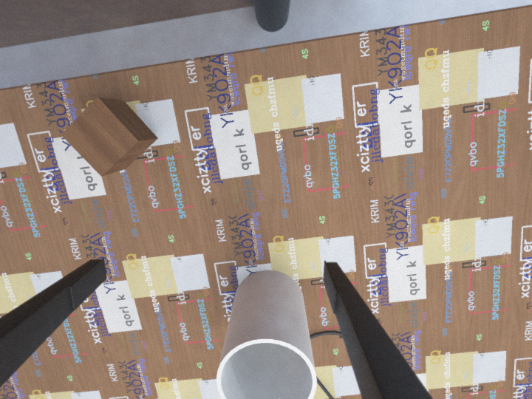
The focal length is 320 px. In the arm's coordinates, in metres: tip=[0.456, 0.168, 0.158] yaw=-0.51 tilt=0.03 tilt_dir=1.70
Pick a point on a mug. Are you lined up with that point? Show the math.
Mug: at (267, 321)
Where the gripper would land: (244, 194)
Offset right in the image: about 0.025 m
Offset up in the image: about -0.079 m
Image right, in the arm's axes = (cos(yaw), sin(yaw)) = (cos(-0.51), sin(-0.51)) = (0.873, -0.488)
Image up, in the arm's axes = (-sin(yaw), cos(yaw)) = (0.488, 0.873)
Move = offset right * image right + offset up * image up = 0.025 * (0.873, -0.488) + (-0.079) * (0.488, 0.873) = (-0.017, -0.081) m
Target = tip + move = (0.456, 0.168) + (-0.017, -0.081) = (0.439, 0.087) m
Distance to move = sqrt((-0.017)^2 + (-0.081)^2) = 0.083 m
Lined up (within 0.02 m)? 0.083 >= 0.02, so no
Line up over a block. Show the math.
Block: at (108, 135)
Where the gripper would land: (244, 194)
Offset right in the image: about -0.104 m
Offset up in the image: about 0.057 m
Image right, in the arm's axes = (cos(yaw), sin(yaw)) = (cos(-0.51), sin(-0.51)) = (0.873, -0.488)
Image up, in the arm's axes = (-sin(yaw), cos(yaw)) = (0.488, 0.873)
Move = offset right * image right + offset up * image up = -0.104 * (0.873, -0.488) + 0.057 * (0.488, 0.873) = (-0.063, 0.101) m
Target = tip + move = (0.456, 0.168) + (-0.063, 0.101) = (0.393, 0.269) m
Distance to move = sqrt((-0.063)^2 + 0.101^2) = 0.119 m
Lined up before the move (within 0.02 m)? 0.119 >= 0.02, so no
